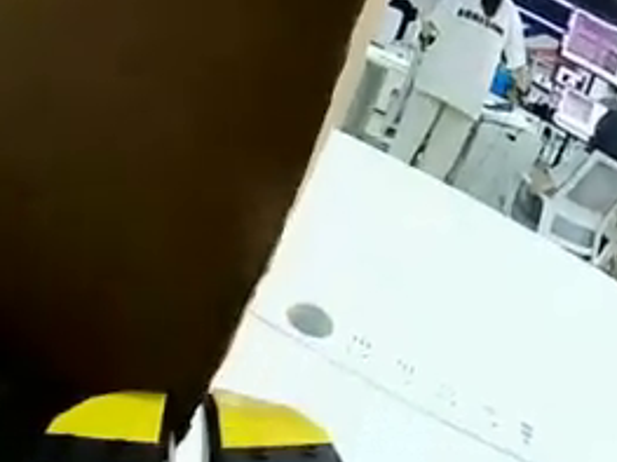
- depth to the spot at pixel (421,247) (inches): 24
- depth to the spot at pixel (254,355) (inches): 13
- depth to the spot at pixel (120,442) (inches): 3
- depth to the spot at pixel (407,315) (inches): 18
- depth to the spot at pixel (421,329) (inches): 18
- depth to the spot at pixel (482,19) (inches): 92
